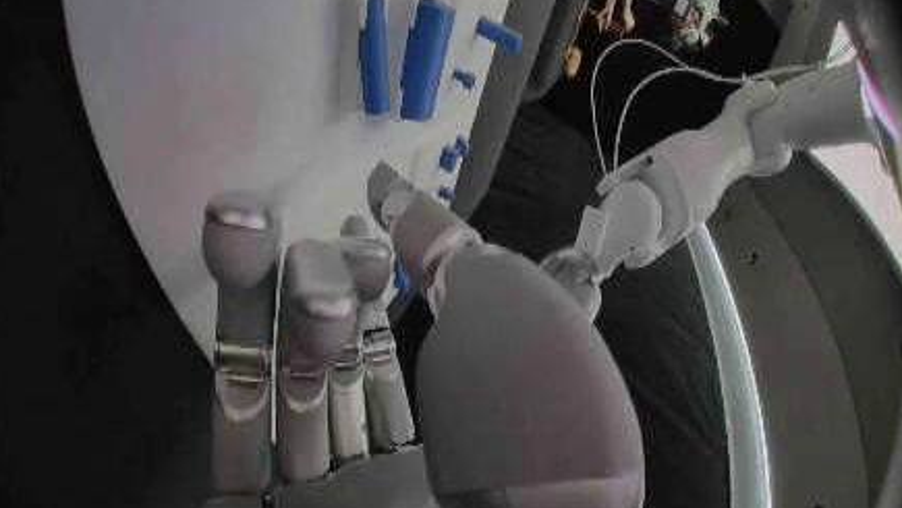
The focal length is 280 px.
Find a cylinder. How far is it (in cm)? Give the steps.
Pixel: (426, 54)
Opposite edges: (411, 120), (437, 0)
Size in the image = √((437 - 411)² + (120 - 0)²) = 123 px
Actual size ≈ 6.2 cm
Depth = focal length · actual size / size in the image = 280 · 6.2 / 123 = 14.1 cm
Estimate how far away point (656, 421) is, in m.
0.966
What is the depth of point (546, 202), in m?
1.583
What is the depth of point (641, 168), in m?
0.300
